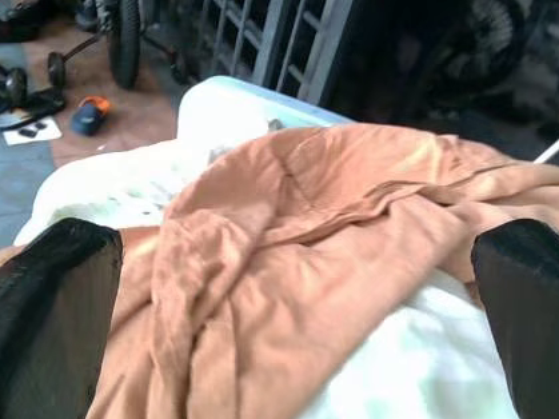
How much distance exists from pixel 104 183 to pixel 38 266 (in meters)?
0.30

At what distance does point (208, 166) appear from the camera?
1.207 feet

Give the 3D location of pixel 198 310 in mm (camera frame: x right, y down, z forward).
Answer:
(-39, 48, 259)

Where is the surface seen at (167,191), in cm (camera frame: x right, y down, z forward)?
(-7.5, -1.2, 35.8)

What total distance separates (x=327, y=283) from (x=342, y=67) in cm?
92.1

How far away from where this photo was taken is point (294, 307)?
10.43 inches

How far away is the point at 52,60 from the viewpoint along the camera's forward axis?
54.57 inches

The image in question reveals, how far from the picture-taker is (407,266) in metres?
0.28

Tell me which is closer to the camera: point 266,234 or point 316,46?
point 266,234

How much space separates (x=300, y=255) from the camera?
30.0 centimetres

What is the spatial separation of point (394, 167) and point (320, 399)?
21.5 centimetres

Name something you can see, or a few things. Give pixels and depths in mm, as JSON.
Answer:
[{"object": "tan garment", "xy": [323, 227], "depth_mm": 331}]

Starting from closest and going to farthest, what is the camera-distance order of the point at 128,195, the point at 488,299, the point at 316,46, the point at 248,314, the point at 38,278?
the point at 38,278 < the point at 488,299 < the point at 248,314 < the point at 128,195 < the point at 316,46

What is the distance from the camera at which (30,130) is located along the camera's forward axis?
1.26 metres

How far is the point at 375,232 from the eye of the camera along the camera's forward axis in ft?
1.03

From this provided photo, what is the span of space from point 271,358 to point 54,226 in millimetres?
166

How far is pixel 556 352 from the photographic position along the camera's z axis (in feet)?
0.26

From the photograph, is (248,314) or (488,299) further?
(248,314)
